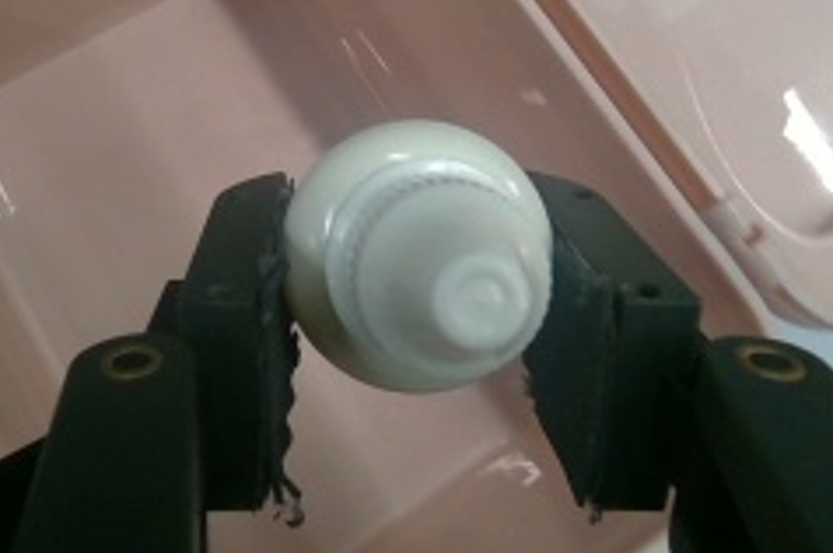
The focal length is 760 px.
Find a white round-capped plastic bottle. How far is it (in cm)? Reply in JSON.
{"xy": [418, 225], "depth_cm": 7.9}
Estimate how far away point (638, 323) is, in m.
0.074
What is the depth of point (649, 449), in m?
0.076
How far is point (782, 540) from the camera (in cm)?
5.3
